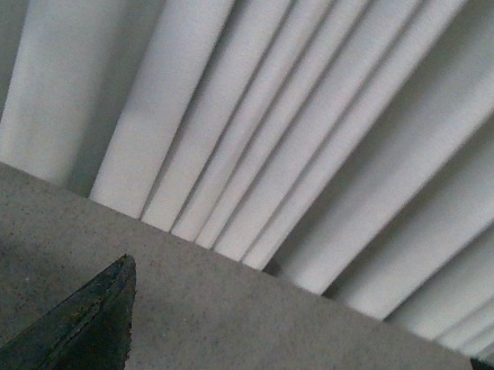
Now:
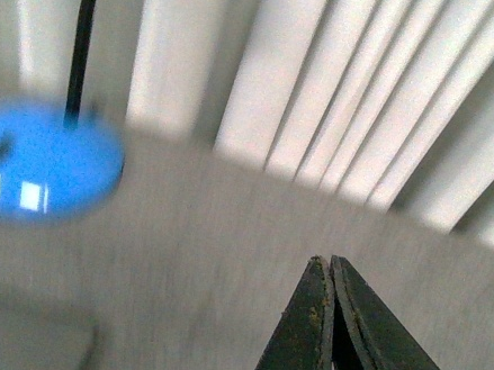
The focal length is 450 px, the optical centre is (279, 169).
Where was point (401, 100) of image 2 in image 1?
[273, 170]
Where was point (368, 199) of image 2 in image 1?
[241, 260]
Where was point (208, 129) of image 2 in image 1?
[83, 177]
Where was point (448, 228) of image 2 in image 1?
[318, 294]
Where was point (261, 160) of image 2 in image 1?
[135, 218]
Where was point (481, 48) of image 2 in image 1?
[346, 132]
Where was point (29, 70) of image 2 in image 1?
out of view
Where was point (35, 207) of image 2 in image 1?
out of view
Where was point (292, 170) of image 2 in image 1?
[166, 226]
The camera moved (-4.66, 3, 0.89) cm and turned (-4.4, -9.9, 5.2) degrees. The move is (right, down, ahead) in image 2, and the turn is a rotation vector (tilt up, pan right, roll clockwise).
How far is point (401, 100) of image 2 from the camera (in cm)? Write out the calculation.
In image 1: (273, 170)
Lens distortion: small
Corrected for the turn = (273, 170) rotated by (4.4, 9.9, -5.2) degrees = (350, 132)
Disparity in x = 350 - 401 = -51 px
Pixels from centre = 350 - 279 = 71 px
Depth = (focal length * move right - pixels from centre * move ahead) / disparity = (450 * (-4.66) - 71 * 0.89) / (-51) = (-2097 - 63.19) / (-51) = -2160.19 / (-51) = 42.4 cm
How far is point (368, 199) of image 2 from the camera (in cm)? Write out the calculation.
In image 1: (241, 260)
Lens distortion: small
Corrected for the turn = (241, 260) rotated by (4.4, 9.9, -5.2) degrees = (326, 224)
Disparity in x = 326 - 368 = -42 px
Pixels from centre = 326 - 279 = 47 px
Depth = (focal length * move right - pixels from centre * move ahead) / disparity = (450 * (-4.66) - 47 * 0.89) / (-42) = (-2097 - 41.83) / (-42) = -2138.83 / (-42) = 50.9 cm
